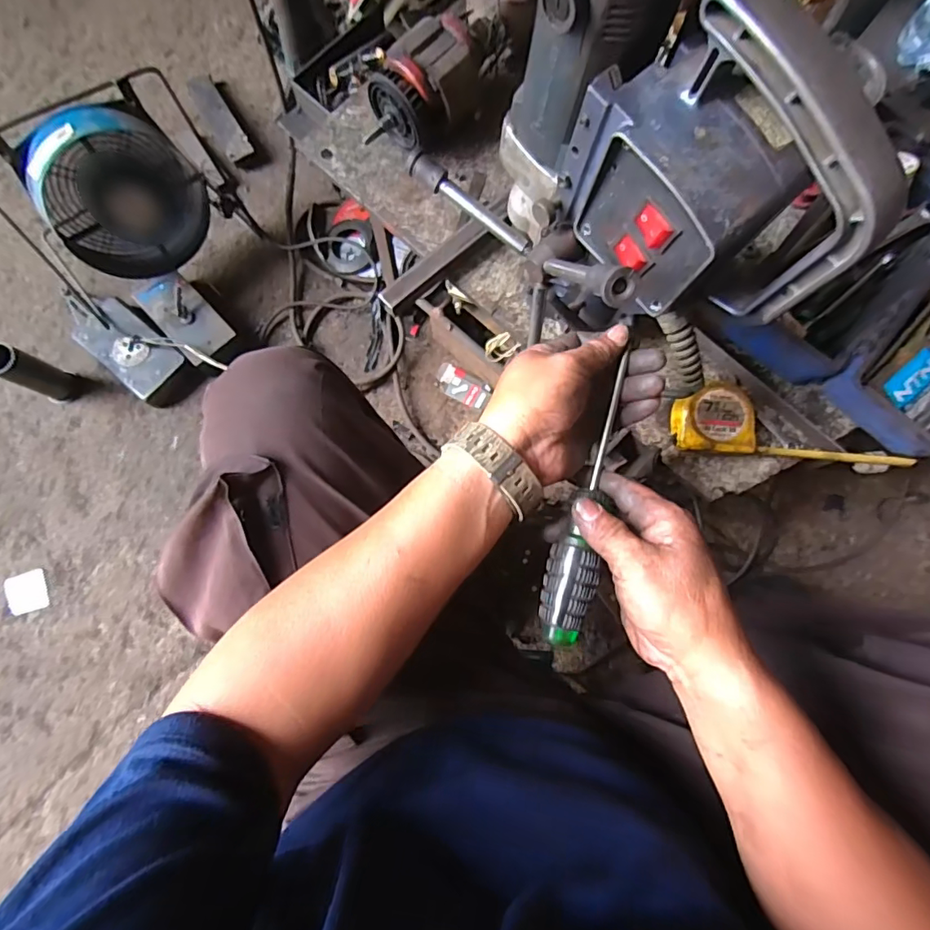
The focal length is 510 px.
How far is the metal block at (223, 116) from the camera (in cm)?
91.2
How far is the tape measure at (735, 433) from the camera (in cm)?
52.2
